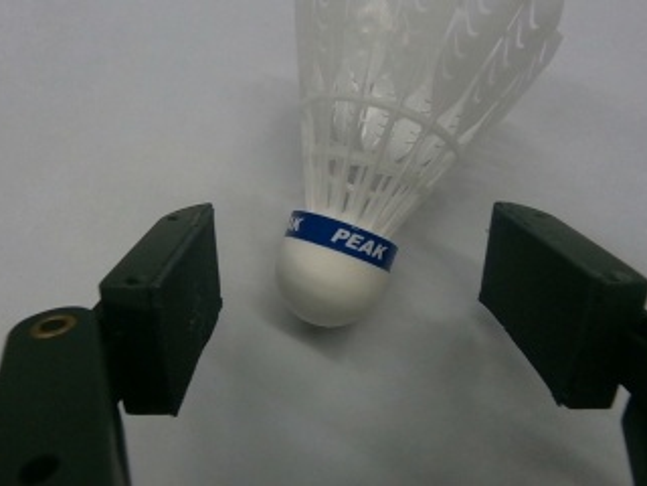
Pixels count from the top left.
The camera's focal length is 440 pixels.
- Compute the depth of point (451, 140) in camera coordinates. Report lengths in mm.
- 93 mm
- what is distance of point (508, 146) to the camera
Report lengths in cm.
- 12.7 cm
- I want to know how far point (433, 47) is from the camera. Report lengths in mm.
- 86 mm
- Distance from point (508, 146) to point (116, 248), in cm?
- 11.7 cm
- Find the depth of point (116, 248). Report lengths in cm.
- 12.7 cm
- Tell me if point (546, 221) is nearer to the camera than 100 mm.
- yes
